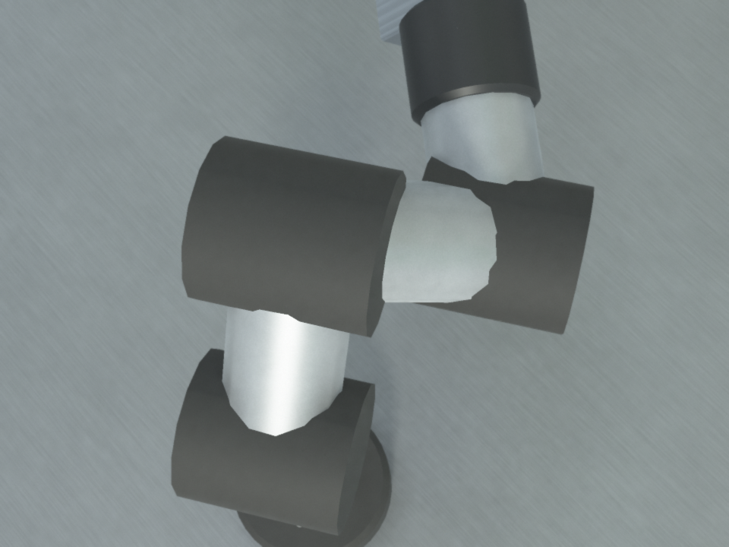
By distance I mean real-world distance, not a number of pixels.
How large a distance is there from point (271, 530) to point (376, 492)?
6.8 cm

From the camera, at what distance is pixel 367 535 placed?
666 millimetres

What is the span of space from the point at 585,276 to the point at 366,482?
208 mm

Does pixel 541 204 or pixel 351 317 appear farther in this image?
pixel 541 204

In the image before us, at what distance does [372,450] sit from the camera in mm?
679

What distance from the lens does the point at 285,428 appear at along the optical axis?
0.500m

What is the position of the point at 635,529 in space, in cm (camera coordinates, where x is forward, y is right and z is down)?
(68.7, 17.1, 16.1)

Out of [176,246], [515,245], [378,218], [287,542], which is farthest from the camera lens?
[176,246]

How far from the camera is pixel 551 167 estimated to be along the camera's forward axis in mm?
768

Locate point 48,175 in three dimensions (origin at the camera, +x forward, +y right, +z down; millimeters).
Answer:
(792, -230, -71)

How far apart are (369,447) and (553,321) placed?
0.647ft

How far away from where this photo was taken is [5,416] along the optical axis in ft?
2.418

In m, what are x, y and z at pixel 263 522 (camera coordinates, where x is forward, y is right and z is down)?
(0.669, -0.062, 0.153)

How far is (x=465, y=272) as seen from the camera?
507mm

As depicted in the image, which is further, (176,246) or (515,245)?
(176,246)

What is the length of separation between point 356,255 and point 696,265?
1.219 feet

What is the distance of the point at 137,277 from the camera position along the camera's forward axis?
30.02 inches

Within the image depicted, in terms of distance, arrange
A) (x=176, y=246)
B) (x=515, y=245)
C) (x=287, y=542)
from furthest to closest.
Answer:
(x=176, y=246) > (x=287, y=542) > (x=515, y=245)

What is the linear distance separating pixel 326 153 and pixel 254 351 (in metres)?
0.323

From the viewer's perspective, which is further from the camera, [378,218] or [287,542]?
[287,542]

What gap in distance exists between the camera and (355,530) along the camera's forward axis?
0.664 m

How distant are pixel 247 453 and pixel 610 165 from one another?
0.382 metres

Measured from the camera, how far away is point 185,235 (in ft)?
1.498
